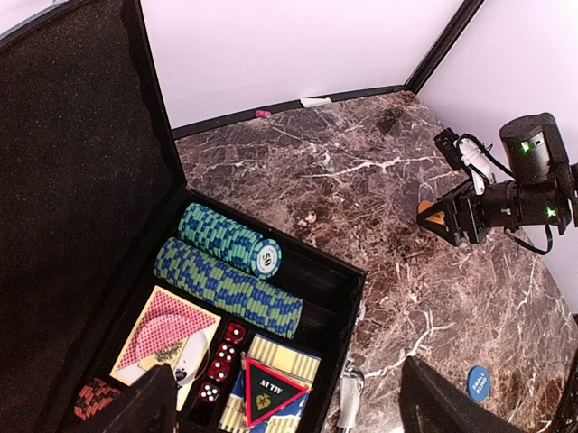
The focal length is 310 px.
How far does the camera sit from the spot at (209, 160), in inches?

about 14.6in

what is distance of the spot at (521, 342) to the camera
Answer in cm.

about 37.2cm

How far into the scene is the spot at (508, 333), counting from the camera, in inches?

about 14.7in

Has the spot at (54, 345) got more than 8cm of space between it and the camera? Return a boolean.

true

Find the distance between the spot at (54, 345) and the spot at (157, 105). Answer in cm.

about 20.3cm

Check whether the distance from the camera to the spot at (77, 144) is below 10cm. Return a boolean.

false

